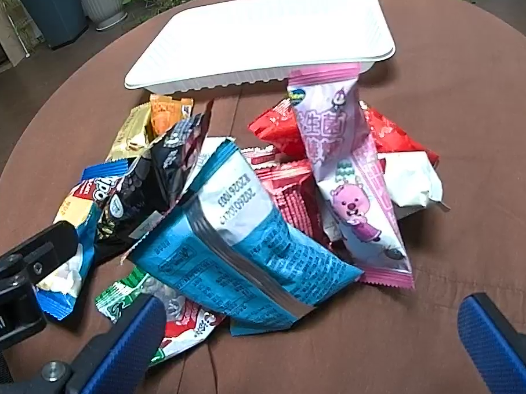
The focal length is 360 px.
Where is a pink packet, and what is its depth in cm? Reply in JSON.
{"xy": [324, 95], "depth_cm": 15.6}
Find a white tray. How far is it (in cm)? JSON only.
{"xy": [250, 40], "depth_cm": 37.9}
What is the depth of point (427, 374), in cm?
16.3
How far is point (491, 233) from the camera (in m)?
0.21
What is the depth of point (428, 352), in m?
0.17
